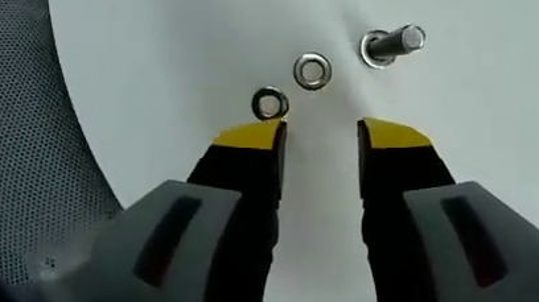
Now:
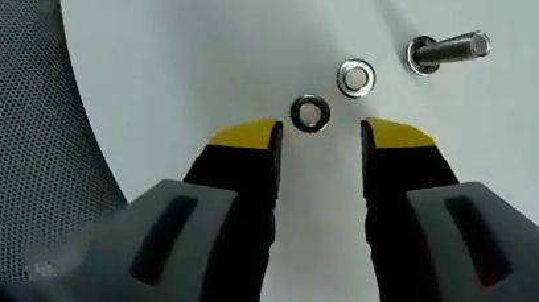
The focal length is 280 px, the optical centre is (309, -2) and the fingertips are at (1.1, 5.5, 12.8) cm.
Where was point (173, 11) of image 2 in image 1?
[151, 12]
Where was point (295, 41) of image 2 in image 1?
[256, 37]
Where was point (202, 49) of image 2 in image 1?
[177, 47]
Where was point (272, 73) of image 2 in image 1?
[240, 69]
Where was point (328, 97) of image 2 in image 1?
[286, 90]
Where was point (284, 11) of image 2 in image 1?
[246, 9]
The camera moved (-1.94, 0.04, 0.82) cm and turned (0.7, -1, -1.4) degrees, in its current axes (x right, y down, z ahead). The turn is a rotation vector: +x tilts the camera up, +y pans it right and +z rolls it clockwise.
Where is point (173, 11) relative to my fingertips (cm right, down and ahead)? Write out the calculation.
Same point in image 1: (151, 12)
Lens distortion: too large to triangulate
Estimated depth ≈ 14.4 cm
Right of the camera ≈ -7.6 cm
Down from the camera ≈ 0.7 cm
Offset = (right, down, depth) - fingertips = (-7.6, 0.7, 14.4) - (1.1, 5.5, 12.8) = (-8.7, -4.8, 1.6) cm
Would closing now pinch that exact spot? no
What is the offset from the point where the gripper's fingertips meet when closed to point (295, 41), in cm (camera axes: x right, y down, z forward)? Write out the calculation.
Same point in image 1: (256, 37)
Lens distortion: small
With the camera's turn undone = (256, 37) rotated by (-0.7, 1, 1.4) degrees = (260, 39)
Disparity in x = 260 - 295 = -35 px
Pixels from centre = 260 - 309 = -49 px
Depth = (focal length × move right - pixels from centre × move ahead) / disparity = (280 × (-1.94) - (-49) × 0.82) / (-35) = (-543.2 - (-40.18)) / (-35) = -503.02 / (-35) = 14.4 cm
Right of the camera = (x - centre x) × depth / focal length = (295 - 309) × 14.4 / 280 = -0.7 cm
Down from the camera = (y - centre y) × depth / focal length = (41 - (-2)) × 14.4 / 280 = 2.2 cm
Offset = (right, down, depth) - fingertips = (-0.7, 2.2, 14.4) - (1.1, 5.5, 12.8) = (-1.8, -3.3, 1.6) cm
Would closing now pinch that exact spot? no
